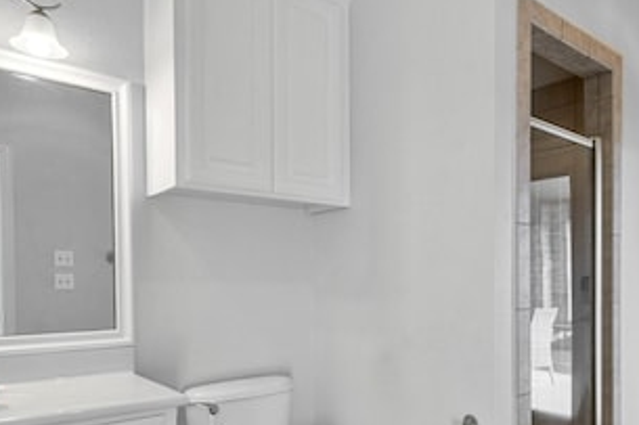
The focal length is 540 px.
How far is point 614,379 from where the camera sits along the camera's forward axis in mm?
2169

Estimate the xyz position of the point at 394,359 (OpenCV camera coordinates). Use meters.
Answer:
(0.32, 0.61, 2.15)

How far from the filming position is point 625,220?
234cm

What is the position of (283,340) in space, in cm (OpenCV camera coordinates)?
(-16, 62, 255)

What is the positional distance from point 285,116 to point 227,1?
46 cm

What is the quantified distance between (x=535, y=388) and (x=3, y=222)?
205cm

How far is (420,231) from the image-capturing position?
2080 mm

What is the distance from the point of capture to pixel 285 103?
232 centimetres

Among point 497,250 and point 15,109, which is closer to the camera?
point 497,250

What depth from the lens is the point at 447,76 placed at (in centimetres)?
203

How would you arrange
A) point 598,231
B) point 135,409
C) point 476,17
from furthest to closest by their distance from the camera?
point 598,231 > point 476,17 > point 135,409

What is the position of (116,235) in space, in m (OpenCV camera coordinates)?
(-0.77, 0.11, 2.20)

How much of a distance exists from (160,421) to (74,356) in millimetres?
582

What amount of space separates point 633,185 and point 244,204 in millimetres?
1785

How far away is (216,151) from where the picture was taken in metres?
2.13

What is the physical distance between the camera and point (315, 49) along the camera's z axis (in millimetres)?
2443

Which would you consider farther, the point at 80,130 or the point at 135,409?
the point at 80,130

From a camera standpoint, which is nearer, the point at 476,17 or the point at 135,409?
the point at 135,409

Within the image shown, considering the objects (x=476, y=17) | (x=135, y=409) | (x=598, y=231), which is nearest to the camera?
(x=135, y=409)

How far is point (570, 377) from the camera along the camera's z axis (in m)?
2.19

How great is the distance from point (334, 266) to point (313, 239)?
205mm

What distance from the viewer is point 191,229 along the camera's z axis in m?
2.36

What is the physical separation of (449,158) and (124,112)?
1.27m
